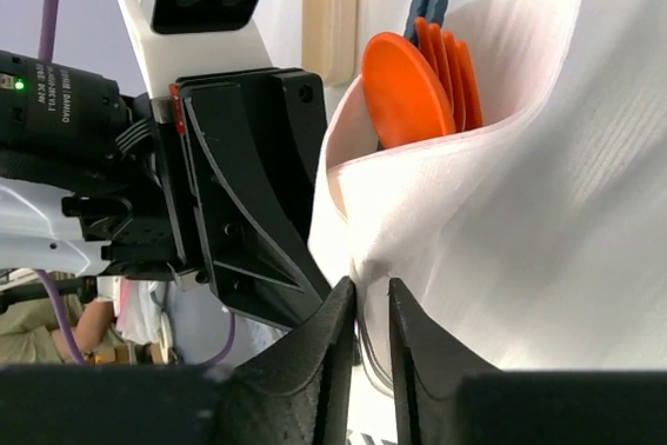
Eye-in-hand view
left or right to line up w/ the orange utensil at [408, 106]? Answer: Right, no doubt.
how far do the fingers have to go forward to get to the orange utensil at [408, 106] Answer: About 1.6 cm.
